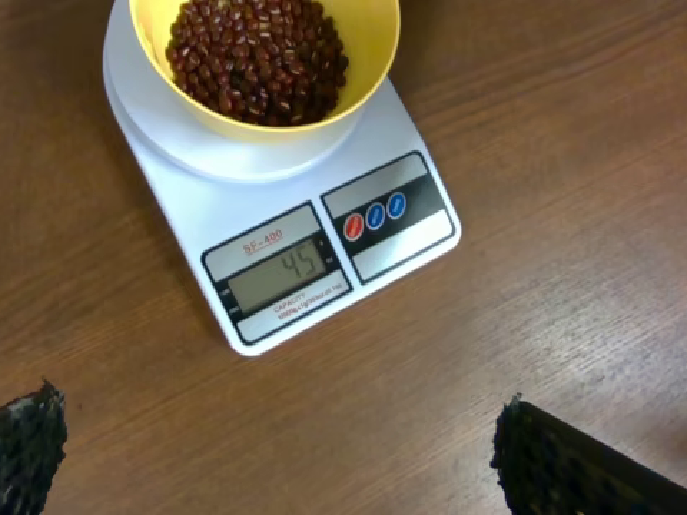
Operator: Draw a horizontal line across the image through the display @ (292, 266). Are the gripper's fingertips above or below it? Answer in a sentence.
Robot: In the image, the gripper's fingertips are below the display @ (292, 266).
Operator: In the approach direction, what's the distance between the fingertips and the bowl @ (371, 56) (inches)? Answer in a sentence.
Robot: The approach depth from the fingertips to the bowl @ (371, 56) is about 7.0 in.
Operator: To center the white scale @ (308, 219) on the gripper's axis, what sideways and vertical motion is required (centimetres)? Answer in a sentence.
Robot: Aligning the claw with the white scale @ (308, 219) in the gripper's own frame takes 1.1 cm right and 2.2 cm down.
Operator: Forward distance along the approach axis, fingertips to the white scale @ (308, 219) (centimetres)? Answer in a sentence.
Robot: Along the tool axis, the white scale @ (308, 219) sits beyond the tool tip by 16.9 cm.
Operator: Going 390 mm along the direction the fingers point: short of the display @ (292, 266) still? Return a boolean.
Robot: false
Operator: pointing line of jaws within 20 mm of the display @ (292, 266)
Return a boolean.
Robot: false
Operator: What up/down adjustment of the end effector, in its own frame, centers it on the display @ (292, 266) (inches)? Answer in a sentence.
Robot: For the arm to point straight at the display @ (292, 266), its up/down shift in gripper coordinates is 1.7 in down.
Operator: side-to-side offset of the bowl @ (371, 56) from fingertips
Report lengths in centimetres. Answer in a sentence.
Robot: The sideways correction needed to align the end effector with the bowl @ (371, 56) is 4.1 cm right.
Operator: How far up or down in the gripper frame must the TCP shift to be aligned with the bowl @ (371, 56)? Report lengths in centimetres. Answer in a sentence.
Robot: The up/down offset of the bowl @ (371, 56) from the tool axis, in the gripper's frame, is 6.1 cm up.
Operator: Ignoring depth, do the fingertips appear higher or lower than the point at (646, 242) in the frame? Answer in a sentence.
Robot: The fingertips are lower in the frame.
